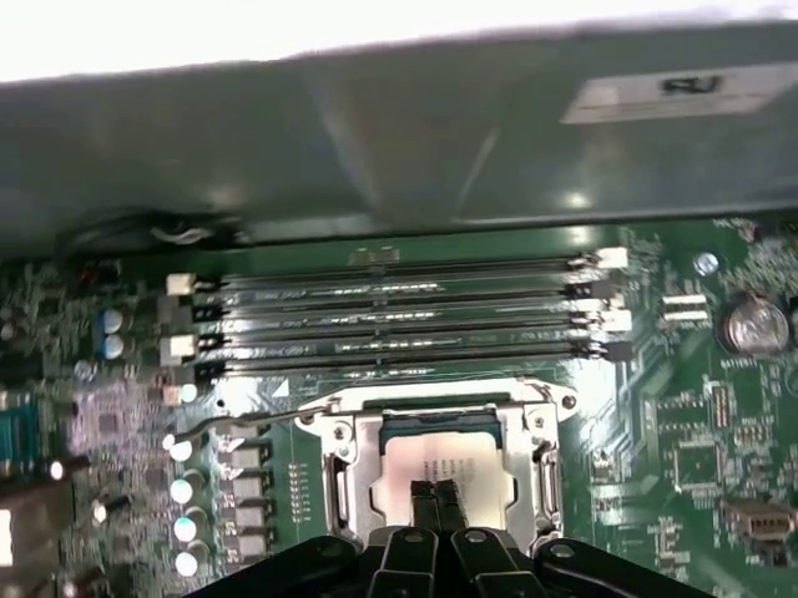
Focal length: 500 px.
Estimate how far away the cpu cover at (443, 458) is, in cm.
17.4
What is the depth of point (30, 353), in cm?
18.0
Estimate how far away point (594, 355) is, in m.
0.17
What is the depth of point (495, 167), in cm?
10.7
